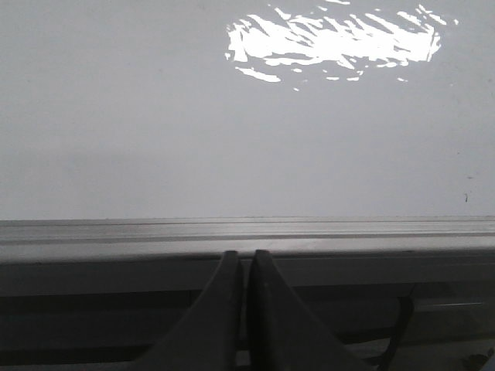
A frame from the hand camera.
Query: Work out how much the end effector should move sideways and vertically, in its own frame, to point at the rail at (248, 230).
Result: right 0.2 cm, then down 2.1 cm
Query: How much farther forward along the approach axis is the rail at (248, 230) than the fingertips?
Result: 6.5 cm
